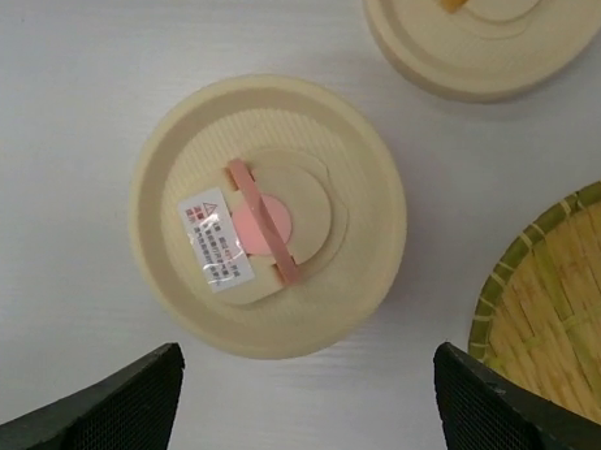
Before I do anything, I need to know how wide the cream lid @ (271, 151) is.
About 11.3 cm.

